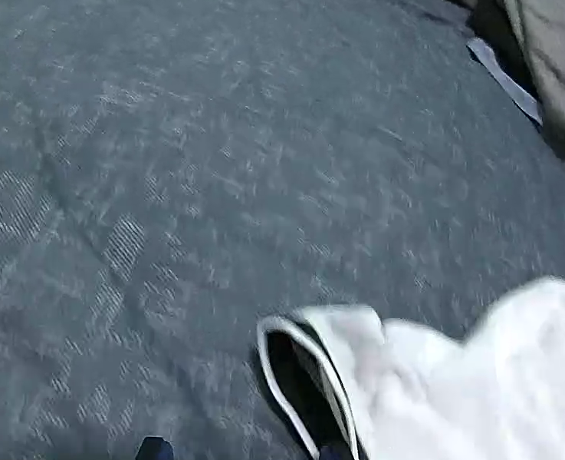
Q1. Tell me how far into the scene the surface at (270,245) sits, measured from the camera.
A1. roughly 18.3 cm

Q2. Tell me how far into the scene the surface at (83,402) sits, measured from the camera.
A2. roughly 11.9 cm

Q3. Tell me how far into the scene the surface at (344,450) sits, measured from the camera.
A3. roughly 11.0 cm

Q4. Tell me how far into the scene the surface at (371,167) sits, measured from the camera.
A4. roughly 24.1 cm

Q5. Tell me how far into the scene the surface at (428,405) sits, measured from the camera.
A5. roughly 15.2 cm

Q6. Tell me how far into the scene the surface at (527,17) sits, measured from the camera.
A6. roughly 44.3 cm

